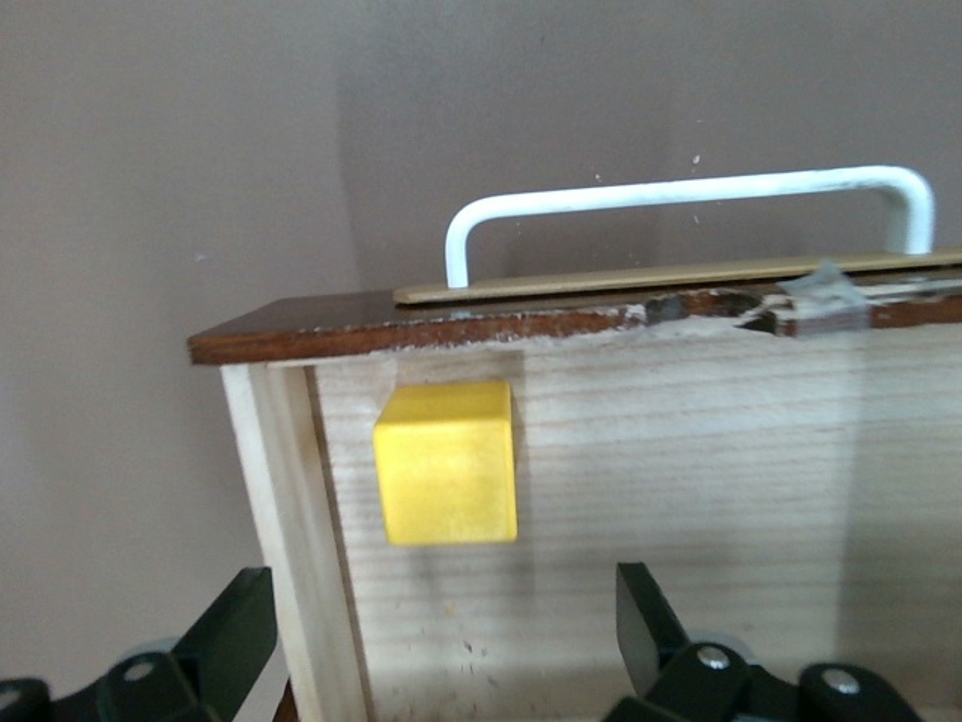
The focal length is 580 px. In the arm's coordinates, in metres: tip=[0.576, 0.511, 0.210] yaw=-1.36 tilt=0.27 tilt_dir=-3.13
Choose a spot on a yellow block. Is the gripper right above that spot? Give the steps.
Yellow block: pixel (442, 435)
Where the gripper would land: (458, 495)
Error right in the picture ≈ -0.004 m
Error up in the picture ≈ 0.022 m
Picture right, in the arm's axes = (cos(yaw), sin(yaw)) = (cos(-1.36), sin(-1.36)) = (0.209, -0.978)
Picture up, in the arm's axes = (-sin(yaw), cos(yaw)) = (0.978, 0.209)
Move = error right * picture right + error up * picture up = -0.004 * (0.209, -0.978) + 0.022 * (0.978, 0.209) = (0.021, 0.009) m
Goal = tip + move = (0.576, 0.511) + (0.021, 0.009) = (0.597, 0.520) m
Length of the move = sqrt(0.021^2 + 0.009^2) = 0.023 m
Lined up (within 0.02 m)? 0.023 >= 0.02, so no
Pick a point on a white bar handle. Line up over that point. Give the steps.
White bar handle: pixel (907, 191)
Where the gripper would land: (458, 495)
Error right in the picture ≈ 0.138 m
Error up in the picture ≈ 0.099 m
Picture right, in the arm's axes = (cos(yaw), sin(yaw)) = (cos(-1.36), sin(-1.36)) = (0.209, -0.978)
Picture up, in the arm's axes = (-sin(yaw), cos(yaw)) = (0.978, 0.209)
Move = error right * picture right + error up * picture up = 0.138 * (0.209, -0.978) + 0.099 * (0.978, 0.209) = (0.126, -0.114) m
Goal = tip + move = (0.576, 0.511) + (0.126, -0.114) = (0.702, 0.397) m
Length of the move = sqrt(0.126^2 + (-0.114)^2) = 0.170 m
Lined up before the move (within 0.02 m)? 0.170 >= 0.02, so no
